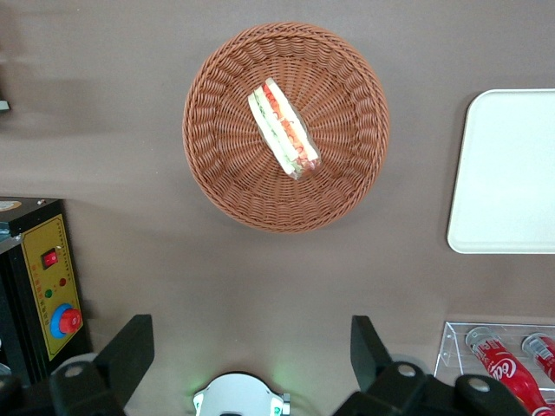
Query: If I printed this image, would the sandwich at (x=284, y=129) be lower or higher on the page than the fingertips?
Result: Higher.
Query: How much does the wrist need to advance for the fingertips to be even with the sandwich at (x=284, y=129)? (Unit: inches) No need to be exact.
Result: 12
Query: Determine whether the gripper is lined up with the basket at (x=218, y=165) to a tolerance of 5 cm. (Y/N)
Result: N.
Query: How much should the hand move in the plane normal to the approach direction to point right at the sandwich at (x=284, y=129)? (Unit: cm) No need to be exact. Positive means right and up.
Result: (2, 11)
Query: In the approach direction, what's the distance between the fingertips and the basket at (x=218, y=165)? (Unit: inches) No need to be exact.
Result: 15
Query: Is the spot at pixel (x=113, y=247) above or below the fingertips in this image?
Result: Above.
